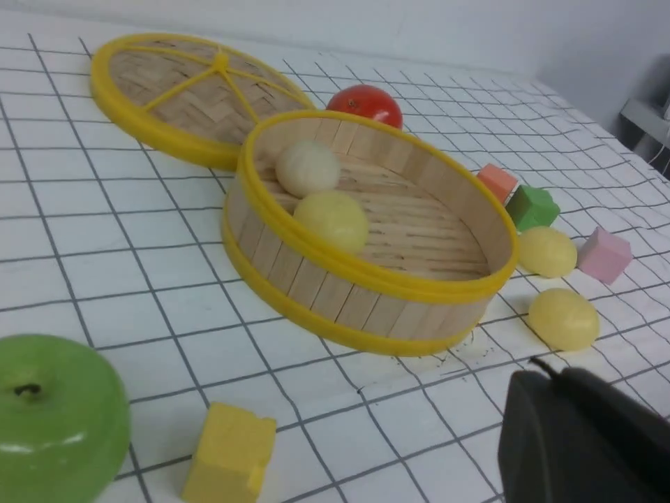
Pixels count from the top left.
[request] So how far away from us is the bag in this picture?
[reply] Bag not visible
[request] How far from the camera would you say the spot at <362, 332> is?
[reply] About 16.3 inches
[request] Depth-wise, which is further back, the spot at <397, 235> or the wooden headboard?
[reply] Not in the image
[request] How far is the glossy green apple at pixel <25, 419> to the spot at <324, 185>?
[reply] About 11.4 inches
